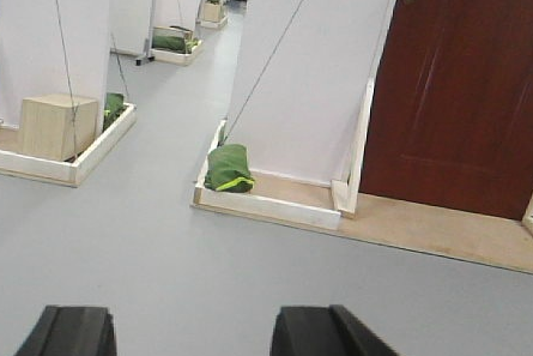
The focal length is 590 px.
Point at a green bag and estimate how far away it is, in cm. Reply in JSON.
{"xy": [230, 169], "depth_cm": 258.3}
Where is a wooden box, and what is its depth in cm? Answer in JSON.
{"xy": [58, 125], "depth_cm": 266.0}
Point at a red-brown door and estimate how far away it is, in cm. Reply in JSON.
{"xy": [495, 65], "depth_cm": 273.5}
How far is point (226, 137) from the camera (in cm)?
302.5
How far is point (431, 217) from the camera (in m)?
2.87
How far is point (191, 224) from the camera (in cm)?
241.5
